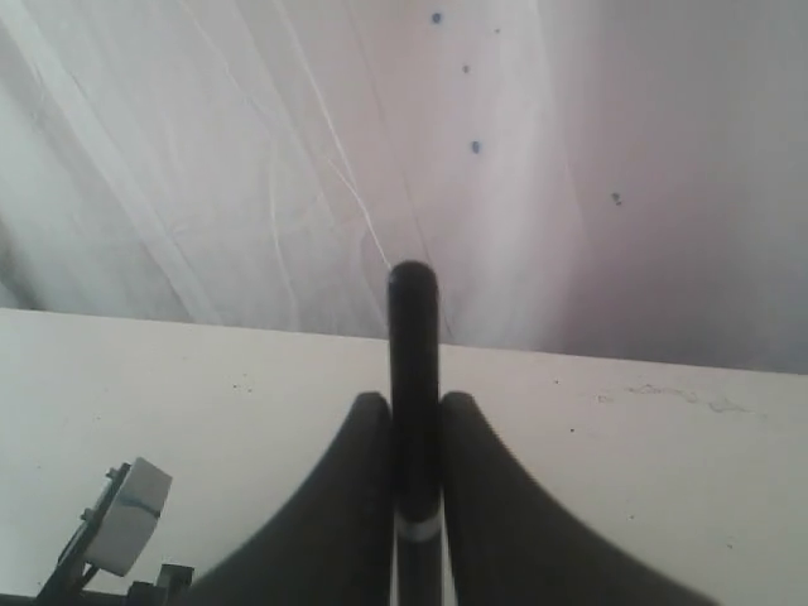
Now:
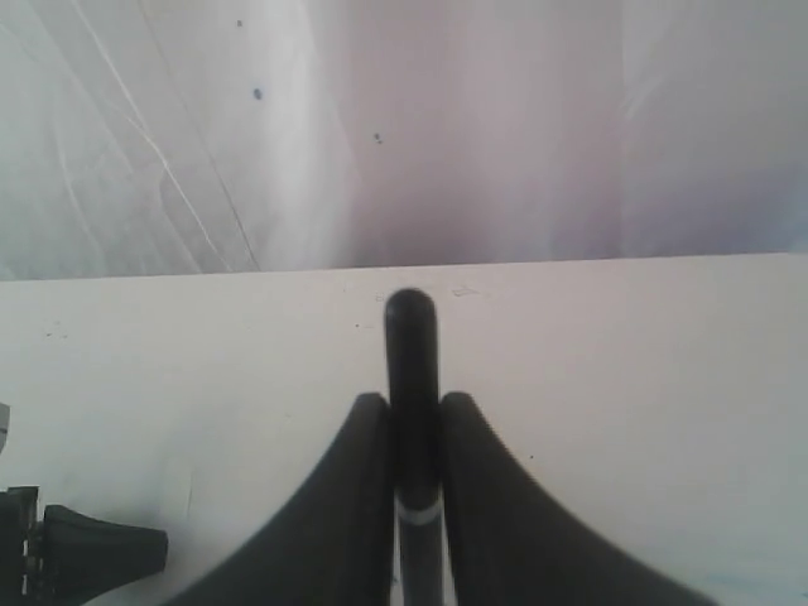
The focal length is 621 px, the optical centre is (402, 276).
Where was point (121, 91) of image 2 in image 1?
[335, 143]
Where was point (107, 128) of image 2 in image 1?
[318, 181]
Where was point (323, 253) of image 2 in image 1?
[528, 332]
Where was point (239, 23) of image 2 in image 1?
[465, 69]
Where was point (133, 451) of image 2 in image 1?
hidden
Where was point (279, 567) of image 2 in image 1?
on the gripper
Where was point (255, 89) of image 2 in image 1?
[473, 141]
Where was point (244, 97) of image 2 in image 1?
[459, 151]
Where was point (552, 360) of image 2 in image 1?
out of view
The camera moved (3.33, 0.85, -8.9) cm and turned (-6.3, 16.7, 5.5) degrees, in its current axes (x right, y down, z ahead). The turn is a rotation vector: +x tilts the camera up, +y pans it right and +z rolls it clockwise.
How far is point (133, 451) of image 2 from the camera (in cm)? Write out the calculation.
Same point in image 1: hidden, so can't triangulate
Depth by eye ≈ 49.1 cm
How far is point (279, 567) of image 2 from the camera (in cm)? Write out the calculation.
Same point in image 1: it moves with the camera, so can't triangulate
Depth by eye ≈ 6.7 cm
